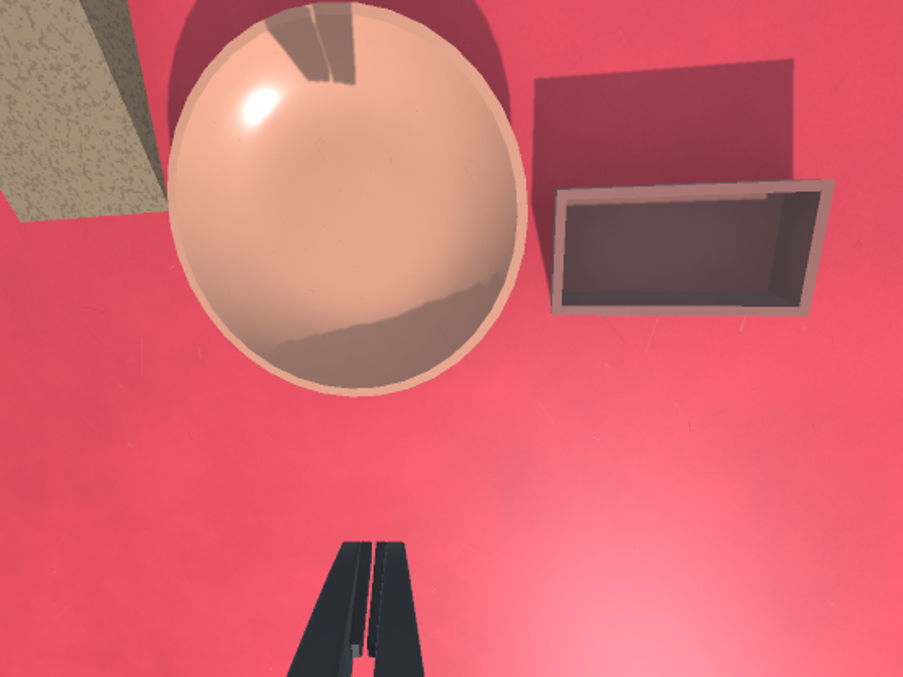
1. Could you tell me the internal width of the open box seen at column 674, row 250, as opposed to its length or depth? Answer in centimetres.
around 3.0 cm
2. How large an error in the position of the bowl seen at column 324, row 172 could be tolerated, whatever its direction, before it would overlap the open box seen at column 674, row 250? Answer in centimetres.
around 0.8 cm
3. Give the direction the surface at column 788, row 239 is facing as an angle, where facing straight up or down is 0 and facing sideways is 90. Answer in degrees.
around 90 deg
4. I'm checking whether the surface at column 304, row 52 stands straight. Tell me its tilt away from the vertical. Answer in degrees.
around 46 deg
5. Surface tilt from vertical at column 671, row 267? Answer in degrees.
around 90 deg
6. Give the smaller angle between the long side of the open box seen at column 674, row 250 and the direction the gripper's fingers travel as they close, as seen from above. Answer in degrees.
around 3 deg
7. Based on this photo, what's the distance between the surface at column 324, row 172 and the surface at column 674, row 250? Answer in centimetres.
around 11.7 cm
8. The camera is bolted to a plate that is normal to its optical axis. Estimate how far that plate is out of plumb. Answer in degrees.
around 73 deg
